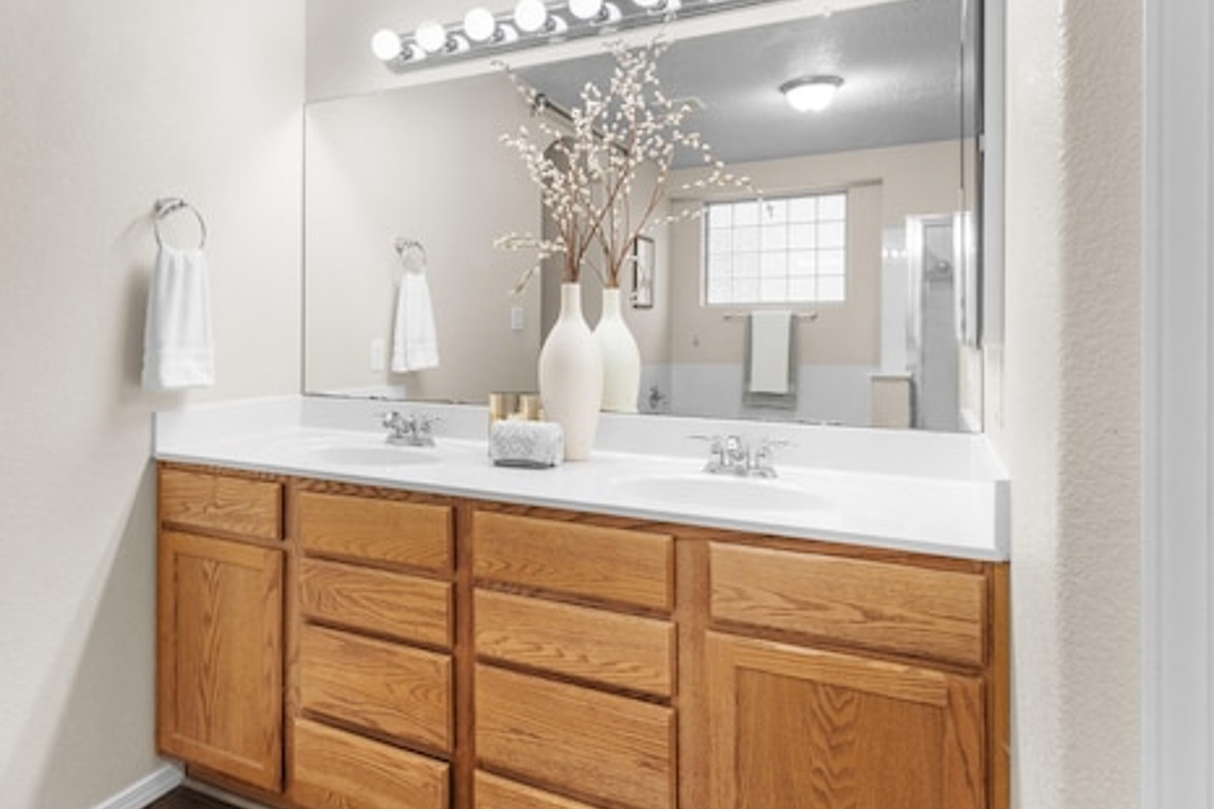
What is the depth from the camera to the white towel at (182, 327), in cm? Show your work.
Edge pixels: (174, 246), (174, 392)
True span across the view ≈ 37.2 cm
Apparent span = 392 − 246 = 146 px
Focal length ≈ 790 px
Distance = focal length × true span ÷ apparent span = 790 × 37.2 ÷ 146 = 201.3 cm
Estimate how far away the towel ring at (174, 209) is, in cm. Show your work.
Edge pixels: (152, 222), (207, 222)
True span across the view ≈ 14.5 cm
Apparent span = 207 − 152 = 55 px
Distance = focal length × true span ÷ apparent span = 790 × 14.5 ÷ 55 = 208.3 cm
